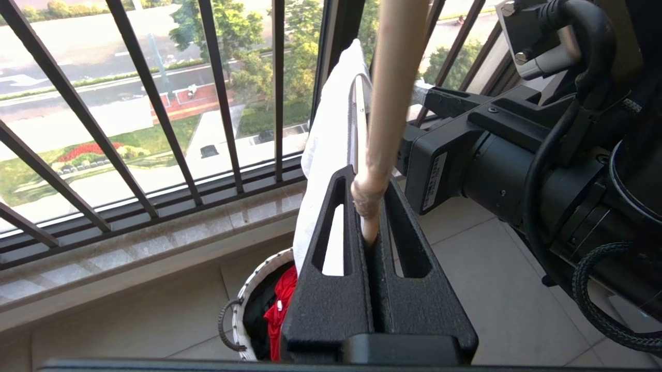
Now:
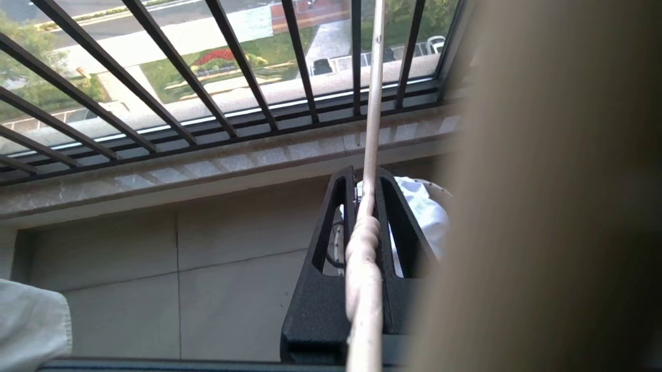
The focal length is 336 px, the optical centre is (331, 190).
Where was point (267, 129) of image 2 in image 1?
[146, 219]
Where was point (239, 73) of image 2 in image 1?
[113, 166]
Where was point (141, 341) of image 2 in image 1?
out of view
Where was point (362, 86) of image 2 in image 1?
[241, 166]
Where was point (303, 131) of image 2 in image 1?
[188, 215]
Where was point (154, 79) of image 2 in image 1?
[0, 182]
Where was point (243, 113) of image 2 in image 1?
[117, 206]
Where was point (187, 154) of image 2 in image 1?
[46, 259]
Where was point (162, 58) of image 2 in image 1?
[12, 157]
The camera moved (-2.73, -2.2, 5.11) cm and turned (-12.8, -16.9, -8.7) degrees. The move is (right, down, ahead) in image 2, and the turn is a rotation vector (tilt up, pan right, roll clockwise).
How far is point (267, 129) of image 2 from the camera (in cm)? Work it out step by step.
Same point in image 1: (146, 219)
Lens distortion: small
Corrected for the turn = (146, 219) rotated by (12.8, 16.9, 8.7) degrees = (262, 126)
Disparity in x = 262 − 267 = -5 px, too small to triangulate
Depth ≈ 105.2 cm
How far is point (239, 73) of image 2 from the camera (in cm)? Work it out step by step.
Same point in image 1: (113, 166)
Lens distortion: small
Corrected for the turn = (113, 166) rotated by (12.8, 16.9, 8.7) degrees = (238, 73)
Disparity in x = 238 − 239 = -1 px, too small to triangulate
Depth ≈ 84.1 cm
